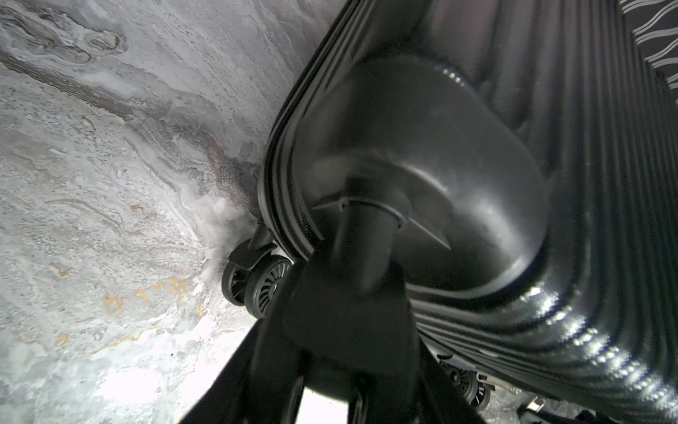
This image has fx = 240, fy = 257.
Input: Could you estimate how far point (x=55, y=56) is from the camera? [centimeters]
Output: 19
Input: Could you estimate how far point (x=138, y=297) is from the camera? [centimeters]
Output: 20
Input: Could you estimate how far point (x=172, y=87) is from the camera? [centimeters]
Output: 23
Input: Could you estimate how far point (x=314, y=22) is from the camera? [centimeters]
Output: 32
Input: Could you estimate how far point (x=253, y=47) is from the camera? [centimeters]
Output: 27
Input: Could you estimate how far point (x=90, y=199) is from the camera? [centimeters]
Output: 19
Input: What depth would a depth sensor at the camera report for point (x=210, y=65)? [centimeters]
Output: 25
